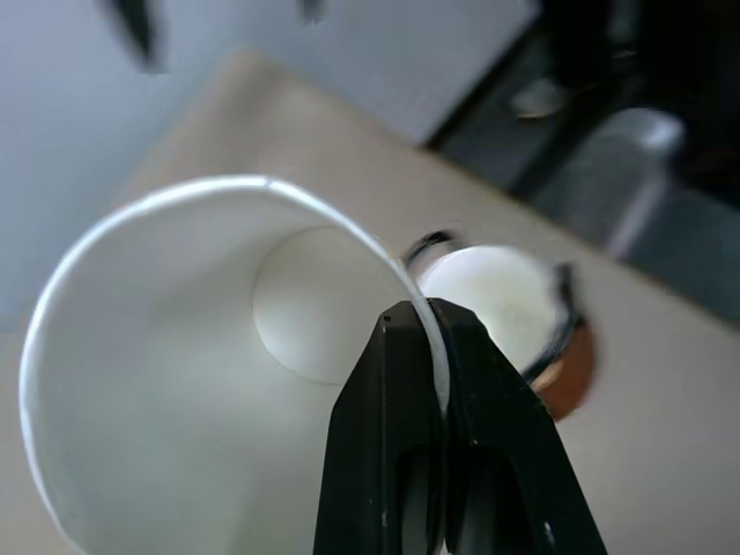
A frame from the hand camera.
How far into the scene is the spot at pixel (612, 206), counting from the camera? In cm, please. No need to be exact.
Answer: The spot at pixel (612, 206) sits about 45 centimeters away.
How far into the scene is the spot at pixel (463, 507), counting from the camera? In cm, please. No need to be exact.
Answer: The spot at pixel (463, 507) sits about 6 centimeters away.
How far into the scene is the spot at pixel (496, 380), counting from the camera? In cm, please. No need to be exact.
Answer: The spot at pixel (496, 380) sits about 7 centimeters away.
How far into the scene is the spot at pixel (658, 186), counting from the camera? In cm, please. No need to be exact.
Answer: The spot at pixel (658, 186) sits about 42 centimeters away.
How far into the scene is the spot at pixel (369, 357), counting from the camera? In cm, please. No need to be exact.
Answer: The spot at pixel (369, 357) sits about 7 centimeters away.
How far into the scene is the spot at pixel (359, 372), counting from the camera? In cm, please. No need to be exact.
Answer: The spot at pixel (359, 372) sits about 7 centimeters away.
